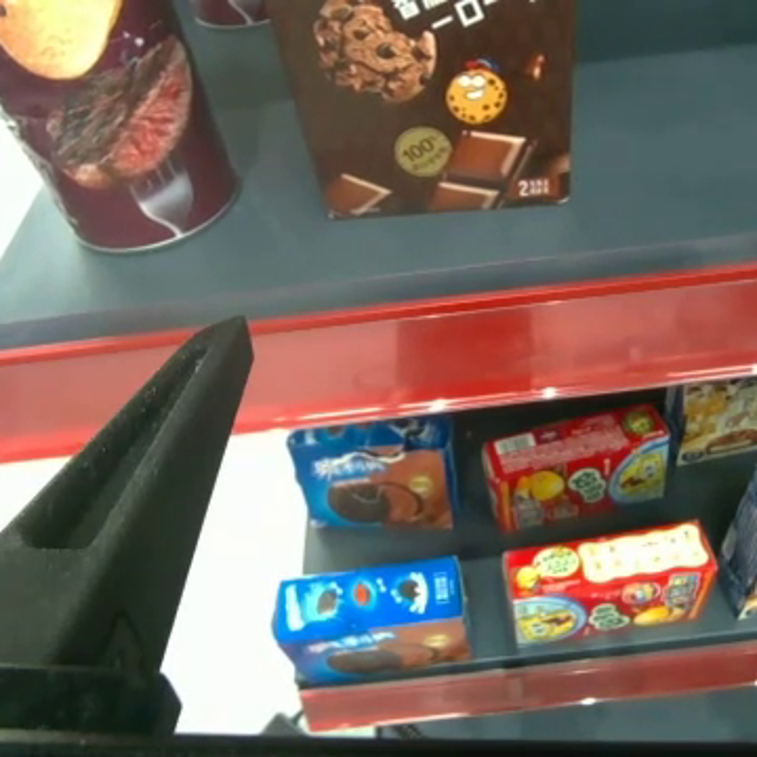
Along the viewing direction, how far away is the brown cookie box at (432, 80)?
20.7cm
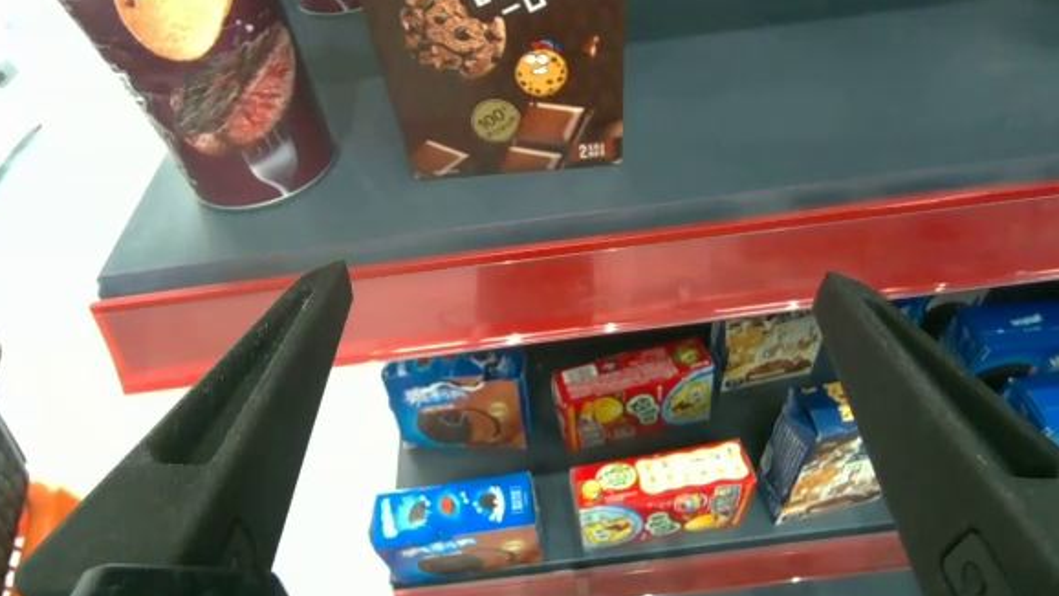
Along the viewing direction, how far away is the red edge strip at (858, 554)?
51.8cm
